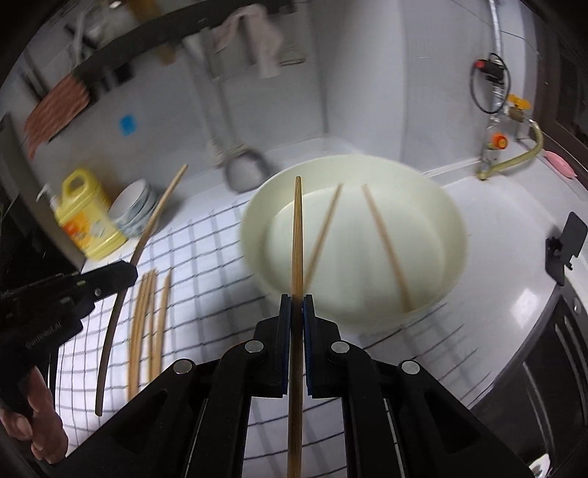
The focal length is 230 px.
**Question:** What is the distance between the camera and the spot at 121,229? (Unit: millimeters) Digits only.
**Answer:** 370

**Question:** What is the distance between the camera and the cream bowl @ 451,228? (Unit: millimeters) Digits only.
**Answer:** 246

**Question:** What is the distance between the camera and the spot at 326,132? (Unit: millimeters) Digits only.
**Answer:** 520

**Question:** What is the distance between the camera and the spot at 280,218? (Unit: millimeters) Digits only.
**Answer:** 352

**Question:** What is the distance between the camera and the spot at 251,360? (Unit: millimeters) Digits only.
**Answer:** 69

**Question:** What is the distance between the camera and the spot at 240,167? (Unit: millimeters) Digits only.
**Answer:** 418

